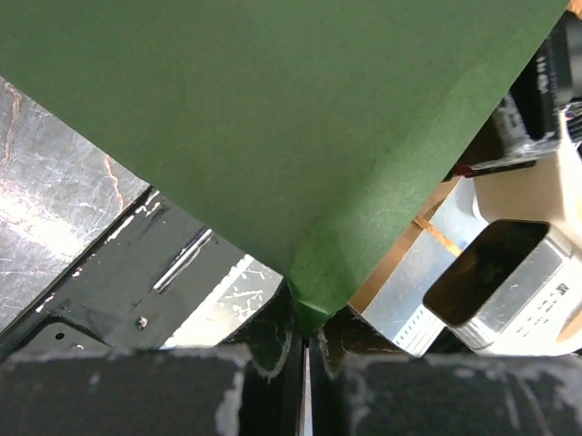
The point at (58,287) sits 0.331 m from the camera.
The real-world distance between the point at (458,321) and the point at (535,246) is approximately 0.032 m.
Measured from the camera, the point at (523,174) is 0.129 m away.
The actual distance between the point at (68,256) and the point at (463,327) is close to 0.299 m.
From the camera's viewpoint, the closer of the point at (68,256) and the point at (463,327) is the point at (463,327).
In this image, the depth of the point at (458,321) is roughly 0.127 m.
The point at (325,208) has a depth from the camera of 0.113 m.
